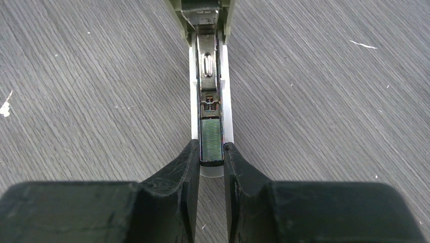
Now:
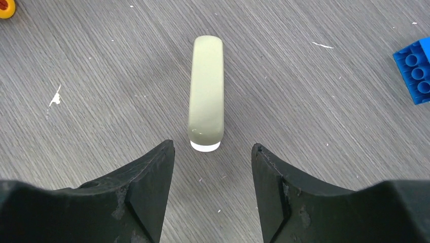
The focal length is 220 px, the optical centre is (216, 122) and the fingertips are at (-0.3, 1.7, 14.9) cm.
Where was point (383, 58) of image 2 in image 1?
out of view
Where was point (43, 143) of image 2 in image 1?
out of view
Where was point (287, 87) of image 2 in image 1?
[319, 99]
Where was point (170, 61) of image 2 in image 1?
[164, 61]
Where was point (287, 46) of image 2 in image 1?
[318, 45]
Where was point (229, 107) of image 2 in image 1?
[243, 124]
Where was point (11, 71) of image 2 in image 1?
out of view
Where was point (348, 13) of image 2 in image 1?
[393, 5]
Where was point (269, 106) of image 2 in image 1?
[297, 123]
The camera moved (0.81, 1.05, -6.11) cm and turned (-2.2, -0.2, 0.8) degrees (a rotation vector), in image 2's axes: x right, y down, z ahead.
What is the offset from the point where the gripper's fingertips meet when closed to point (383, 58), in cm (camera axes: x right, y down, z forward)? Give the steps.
Match in image 1: out of view, so can't triangulate
Depth by eye ≈ 25.4 cm
Right of the camera ≈ 19.5 cm
Down from the camera ≈ -7.4 cm
From the fingertips = (right, down, depth) − fingertips = (19.5, -7.4, 25.4) − (-0.3, 1.7, 14.9) = (19.8, -9.1, 10.5) cm
Between the fingers? no
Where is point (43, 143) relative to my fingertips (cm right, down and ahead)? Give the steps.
Match in image 1: out of view, so can't triangulate
Depth by eye ≈ 21.1 cm
Right of the camera ≈ -16.8 cm
Down from the camera ≈ 2.0 cm
From the fingertips = (right, down, depth) − fingertips = (-16.8, 2.0, 21.1) − (-0.3, 1.7, 14.9) = (-16.5, 0.3, 6.2) cm
Between the fingers? no
